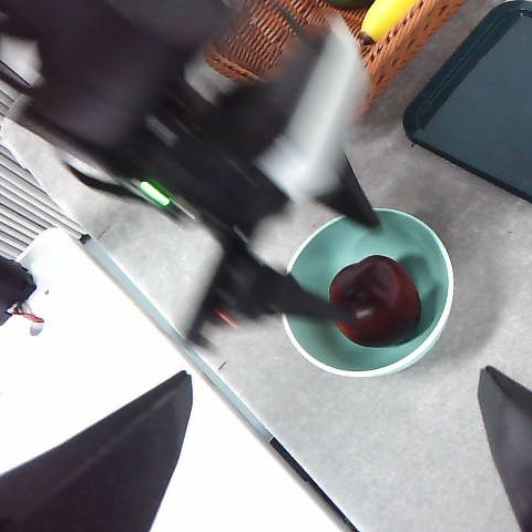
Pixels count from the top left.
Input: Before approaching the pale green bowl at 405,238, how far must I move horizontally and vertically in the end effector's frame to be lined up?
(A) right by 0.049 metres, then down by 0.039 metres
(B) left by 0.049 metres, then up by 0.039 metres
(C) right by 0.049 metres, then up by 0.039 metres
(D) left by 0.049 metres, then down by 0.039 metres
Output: (A)
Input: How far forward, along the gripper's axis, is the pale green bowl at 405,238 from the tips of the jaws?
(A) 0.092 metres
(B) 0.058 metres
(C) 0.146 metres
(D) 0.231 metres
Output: (D)
